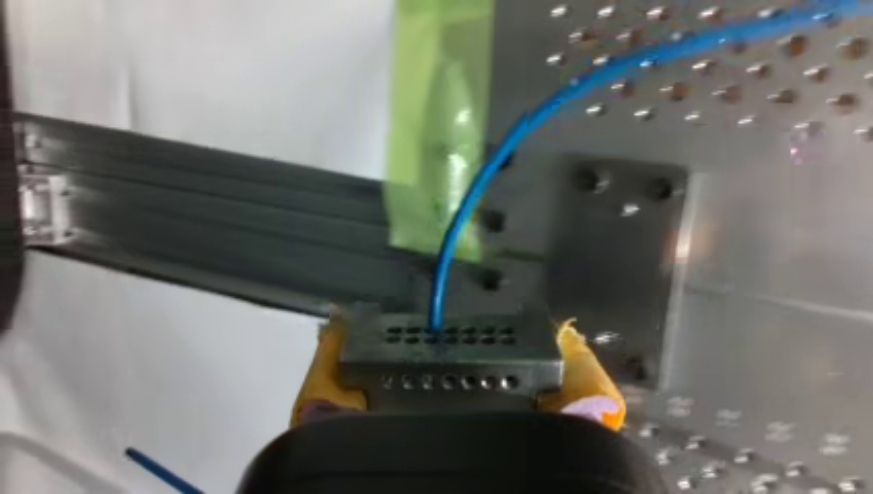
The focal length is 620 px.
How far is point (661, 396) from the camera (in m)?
0.279
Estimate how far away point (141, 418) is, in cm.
44.2
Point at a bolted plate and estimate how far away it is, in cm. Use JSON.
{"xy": [620, 248], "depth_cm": 27.1}
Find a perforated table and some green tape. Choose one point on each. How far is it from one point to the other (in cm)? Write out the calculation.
Perforated table: pixel (783, 206), depth ≈ 24.6 cm
Green tape: pixel (439, 124), depth ≈ 29.6 cm
Difference in the image plane ≈ 14.3 cm
Depth difference = 29.6 - 24.6 = 5.0 cm
Distance = √(difference in the image plane² + depth difference²) = √(14.3² + 5.0²) = 15.1 cm
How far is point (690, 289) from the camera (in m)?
0.266
